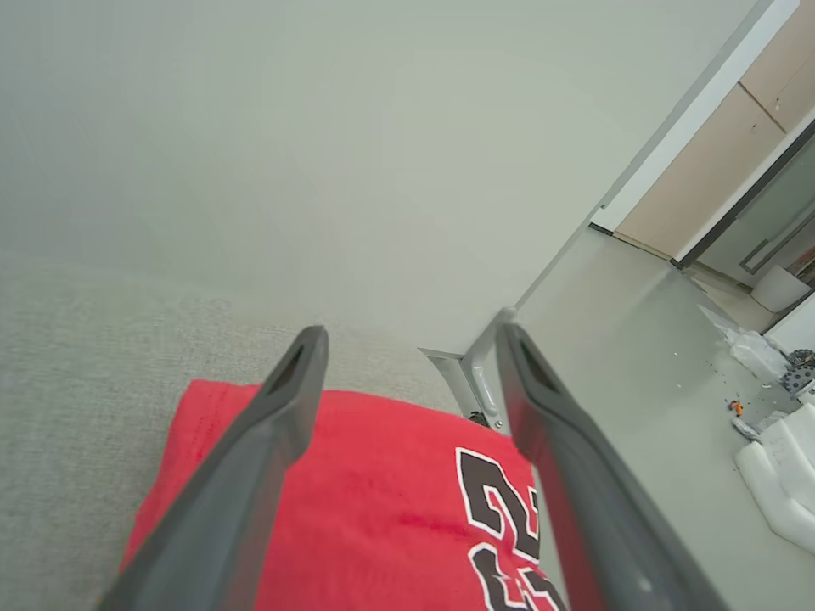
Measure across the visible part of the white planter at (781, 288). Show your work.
Actual span ≈ 32.4 cm
Opposite edges: (766, 308), (793, 275)
Apparent span = √((793 − 766)² + (308 − 275)²) = 43 px
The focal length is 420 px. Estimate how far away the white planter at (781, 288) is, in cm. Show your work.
Distance = focal length × actual span ÷ apparent span = 420 × 32.4 ÷ 43 = 316.5 cm
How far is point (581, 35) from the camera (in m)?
0.56
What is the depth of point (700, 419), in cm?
172.0
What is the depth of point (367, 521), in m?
0.18
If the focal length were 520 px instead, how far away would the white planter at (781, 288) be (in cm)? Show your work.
Distance = focal length × actual span ÷ apparent span = 520 × 32.4 ÷ 43 = 391.8 cm
